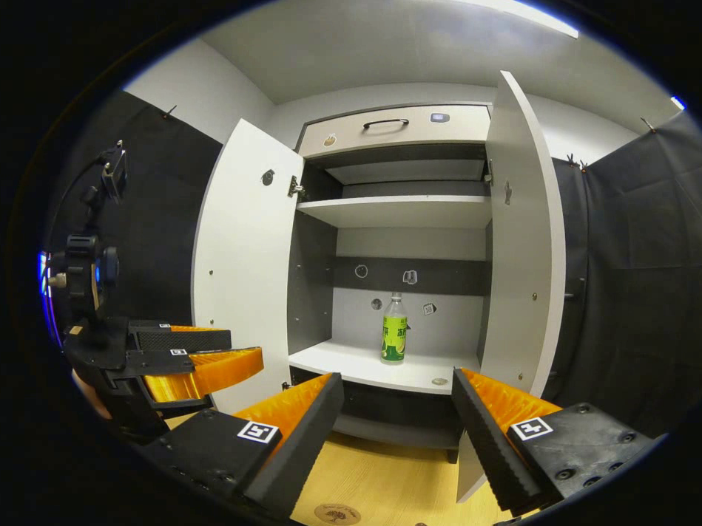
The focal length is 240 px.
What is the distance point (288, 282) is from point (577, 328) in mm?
1173

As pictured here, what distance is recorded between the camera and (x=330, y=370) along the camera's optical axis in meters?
0.485

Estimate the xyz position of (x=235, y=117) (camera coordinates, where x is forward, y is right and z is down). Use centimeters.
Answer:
(147.4, -105.6, -137.5)

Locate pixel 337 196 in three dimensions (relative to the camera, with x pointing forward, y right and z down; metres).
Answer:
(0.770, -0.050, -0.255)

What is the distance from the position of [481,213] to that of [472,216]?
3.0 cm

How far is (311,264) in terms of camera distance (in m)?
0.642

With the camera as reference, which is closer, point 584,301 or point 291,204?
point 291,204

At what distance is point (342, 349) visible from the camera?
638 millimetres

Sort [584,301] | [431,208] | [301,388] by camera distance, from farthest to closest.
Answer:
1. [584,301]
2. [431,208]
3. [301,388]

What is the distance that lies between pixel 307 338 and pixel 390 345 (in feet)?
0.757

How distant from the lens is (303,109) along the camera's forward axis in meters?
1.707

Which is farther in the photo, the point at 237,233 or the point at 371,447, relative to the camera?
the point at 371,447

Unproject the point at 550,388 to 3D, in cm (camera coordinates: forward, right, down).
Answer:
(64.7, 89.0, 67.4)

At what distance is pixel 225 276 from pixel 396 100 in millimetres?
1796

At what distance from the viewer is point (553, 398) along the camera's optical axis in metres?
0.625

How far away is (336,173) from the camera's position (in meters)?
0.695

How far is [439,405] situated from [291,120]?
2.462 metres

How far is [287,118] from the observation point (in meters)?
1.763

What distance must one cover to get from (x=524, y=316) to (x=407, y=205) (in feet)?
1.185

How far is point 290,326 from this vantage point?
22.11 inches

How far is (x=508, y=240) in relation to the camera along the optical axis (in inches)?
10.73

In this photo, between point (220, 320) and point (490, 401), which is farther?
point (220, 320)

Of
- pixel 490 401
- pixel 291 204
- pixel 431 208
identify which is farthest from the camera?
pixel 291 204
